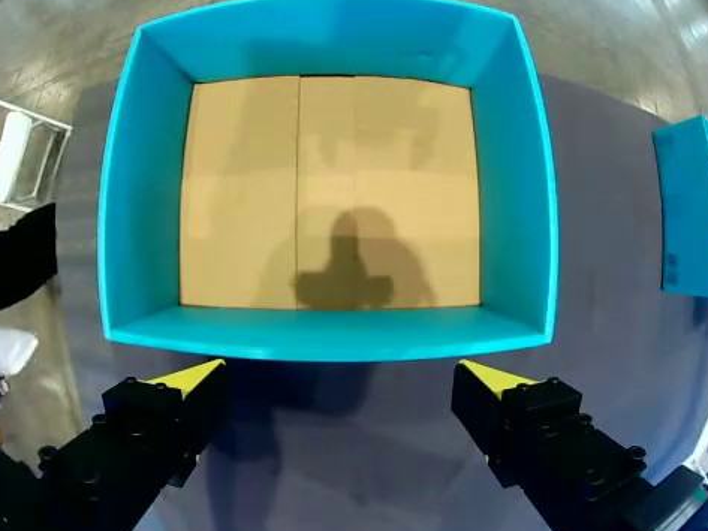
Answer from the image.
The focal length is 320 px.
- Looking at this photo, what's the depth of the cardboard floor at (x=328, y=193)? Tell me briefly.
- Maybe 340 mm.
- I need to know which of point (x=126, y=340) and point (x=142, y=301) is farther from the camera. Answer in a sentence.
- Point (x=142, y=301) is further away.
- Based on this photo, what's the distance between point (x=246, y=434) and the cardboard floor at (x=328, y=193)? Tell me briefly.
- Close to 321 mm.
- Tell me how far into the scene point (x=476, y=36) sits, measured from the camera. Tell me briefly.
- Roughly 236 mm.
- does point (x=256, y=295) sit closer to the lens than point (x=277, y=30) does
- Nope
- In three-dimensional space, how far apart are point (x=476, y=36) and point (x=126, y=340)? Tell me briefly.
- Best guess: 424 mm.
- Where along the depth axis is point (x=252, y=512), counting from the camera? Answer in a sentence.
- It's roughly 364 mm from the lens.
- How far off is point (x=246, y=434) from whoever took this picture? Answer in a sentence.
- Its depth is about 355 mm.
